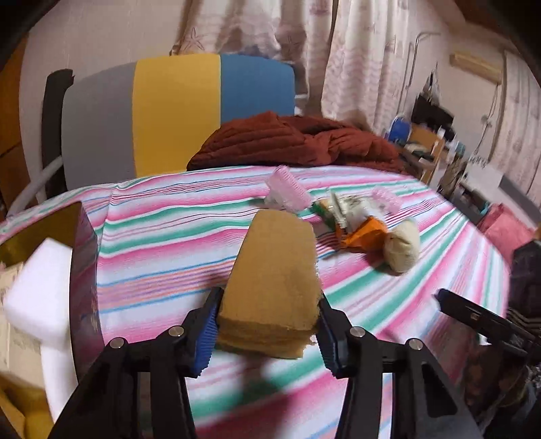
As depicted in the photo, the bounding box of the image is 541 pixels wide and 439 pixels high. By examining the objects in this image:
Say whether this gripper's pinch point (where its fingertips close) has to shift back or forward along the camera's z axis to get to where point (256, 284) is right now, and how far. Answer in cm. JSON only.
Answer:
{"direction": "back", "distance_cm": 1.9}

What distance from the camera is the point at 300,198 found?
10.54 inches

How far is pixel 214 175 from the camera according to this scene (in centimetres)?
35.3

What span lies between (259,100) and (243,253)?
0.92 metres

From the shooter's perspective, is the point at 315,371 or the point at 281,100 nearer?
the point at 315,371

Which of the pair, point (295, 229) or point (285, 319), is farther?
point (295, 229)

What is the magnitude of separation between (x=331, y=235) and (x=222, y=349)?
0.19m

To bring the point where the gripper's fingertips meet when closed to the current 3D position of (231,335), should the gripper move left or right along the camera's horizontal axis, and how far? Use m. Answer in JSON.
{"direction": "left", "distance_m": 0.020}

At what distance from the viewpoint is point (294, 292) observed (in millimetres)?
109

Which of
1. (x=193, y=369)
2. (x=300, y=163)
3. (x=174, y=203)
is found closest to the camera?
(x=193, y=369)

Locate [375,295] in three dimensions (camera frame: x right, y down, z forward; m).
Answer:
(0.116, 0.064, 0.192)

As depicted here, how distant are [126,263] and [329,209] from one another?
26.6 centimetres

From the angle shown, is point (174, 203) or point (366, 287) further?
point (174, 203)

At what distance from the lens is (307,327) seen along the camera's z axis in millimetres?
96

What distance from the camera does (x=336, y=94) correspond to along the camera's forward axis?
38.73 inches

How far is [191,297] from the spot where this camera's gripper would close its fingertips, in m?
0.07

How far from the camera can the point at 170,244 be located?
0.21m

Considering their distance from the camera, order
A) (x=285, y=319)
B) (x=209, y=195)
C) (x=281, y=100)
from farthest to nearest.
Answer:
(x=281, y=100), (x=209, y=195), (x=285, y=319)

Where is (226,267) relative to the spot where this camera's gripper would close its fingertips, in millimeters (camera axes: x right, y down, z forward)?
(-38, -3, 68)

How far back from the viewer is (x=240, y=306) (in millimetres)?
101

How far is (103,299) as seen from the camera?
0.459 ft

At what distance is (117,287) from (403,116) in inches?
89.64

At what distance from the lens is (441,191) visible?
1.74 meters

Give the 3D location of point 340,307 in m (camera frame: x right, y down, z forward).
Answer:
(0.070, 0.068, 0.178)

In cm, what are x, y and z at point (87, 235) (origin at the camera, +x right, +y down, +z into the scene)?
(-20.2, 0.0, 17.1)

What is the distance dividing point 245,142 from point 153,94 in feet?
1.93
